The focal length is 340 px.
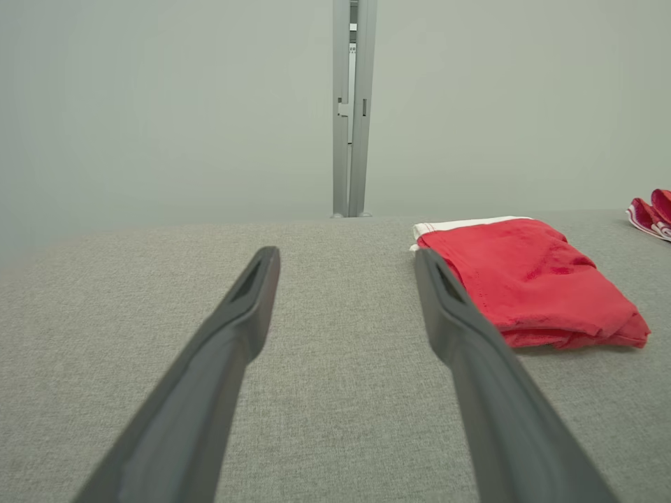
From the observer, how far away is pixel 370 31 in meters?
0.643

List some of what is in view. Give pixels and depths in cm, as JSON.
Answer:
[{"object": "garment", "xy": [533, 280], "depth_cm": 30.3}]

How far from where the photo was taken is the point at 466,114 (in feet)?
2.440

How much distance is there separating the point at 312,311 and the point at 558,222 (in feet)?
1.339

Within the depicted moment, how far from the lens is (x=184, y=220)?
31.10 inches

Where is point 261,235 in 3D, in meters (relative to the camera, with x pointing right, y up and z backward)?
(-0.096, 0.022, -0.444)

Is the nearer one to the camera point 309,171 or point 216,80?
point 216,80

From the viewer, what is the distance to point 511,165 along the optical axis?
81.9cm

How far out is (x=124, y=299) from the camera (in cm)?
32.6

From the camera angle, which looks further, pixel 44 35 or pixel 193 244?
pixel 44 35

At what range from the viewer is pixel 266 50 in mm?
635

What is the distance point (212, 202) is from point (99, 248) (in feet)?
1.212

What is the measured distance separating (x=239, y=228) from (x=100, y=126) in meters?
0.450

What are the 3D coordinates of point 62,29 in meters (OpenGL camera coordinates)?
(-0.489, 0.397, -0.573)

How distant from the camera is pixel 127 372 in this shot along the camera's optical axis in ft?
0.834

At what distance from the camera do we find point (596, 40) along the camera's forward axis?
27.35 inches

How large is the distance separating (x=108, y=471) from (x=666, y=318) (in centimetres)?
42.8
